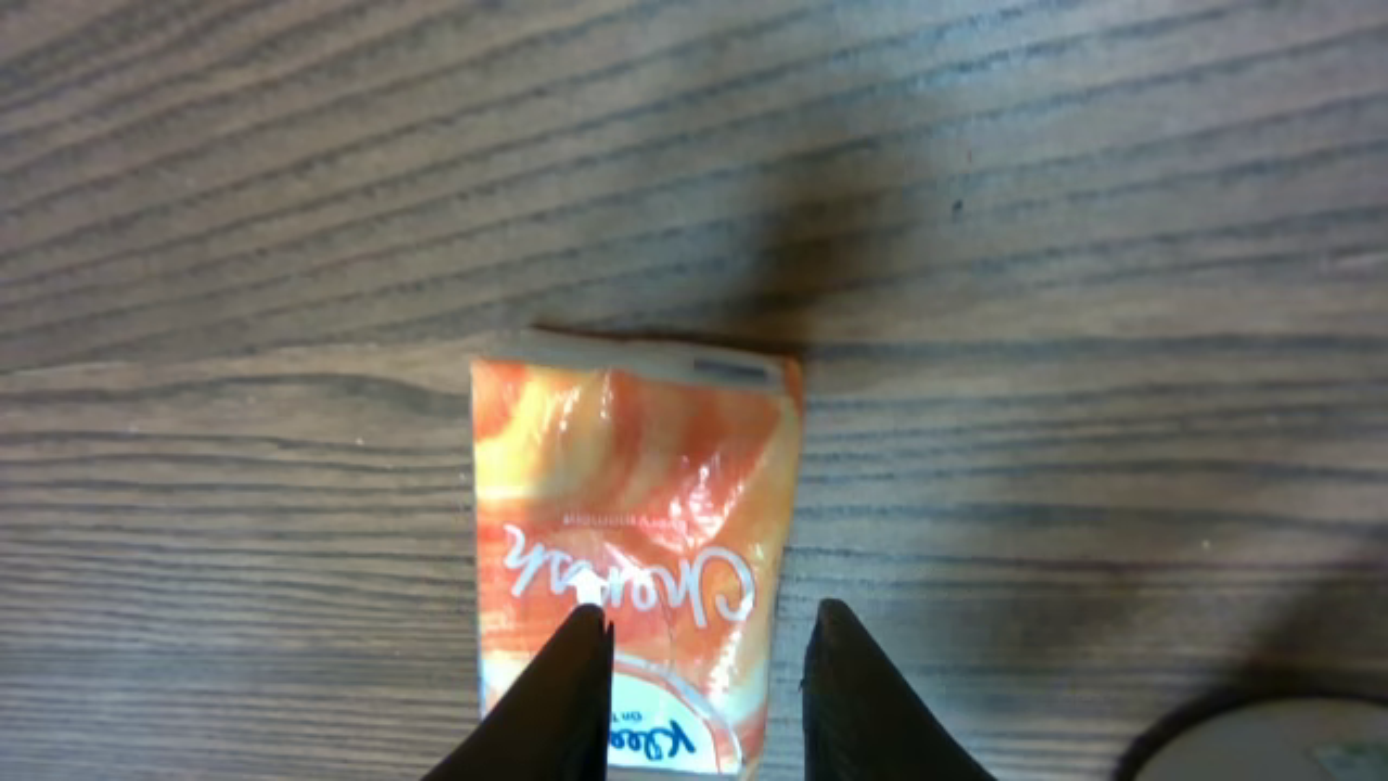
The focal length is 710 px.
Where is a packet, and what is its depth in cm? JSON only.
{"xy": [634, 432], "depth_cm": 10.8}
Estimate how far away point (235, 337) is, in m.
0.15
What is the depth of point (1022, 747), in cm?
14.1
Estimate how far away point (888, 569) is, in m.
0.14
